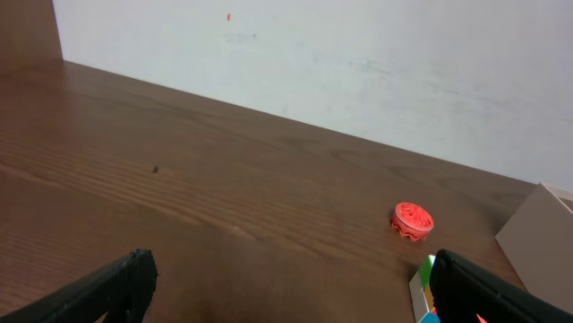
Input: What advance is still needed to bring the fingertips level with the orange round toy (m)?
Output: 0.233
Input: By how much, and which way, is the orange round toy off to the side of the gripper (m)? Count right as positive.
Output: +0.161
